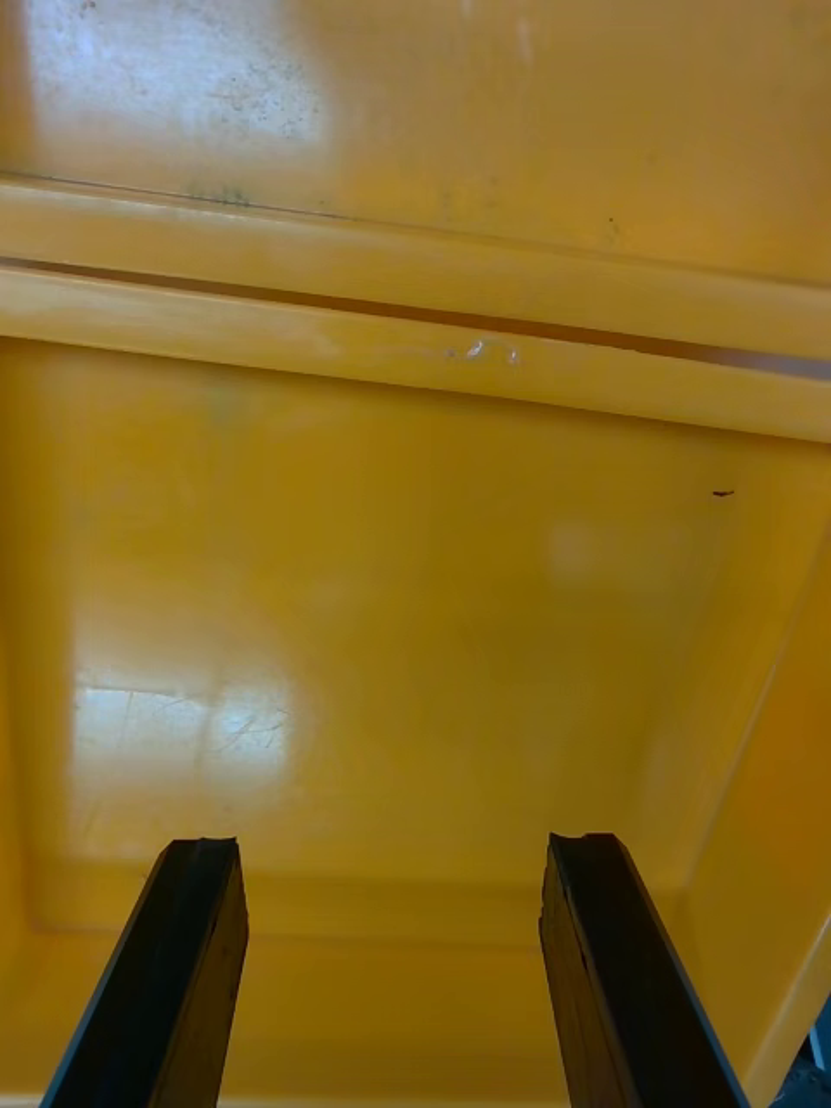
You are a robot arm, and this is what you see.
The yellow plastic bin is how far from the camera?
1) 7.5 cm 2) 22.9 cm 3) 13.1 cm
2
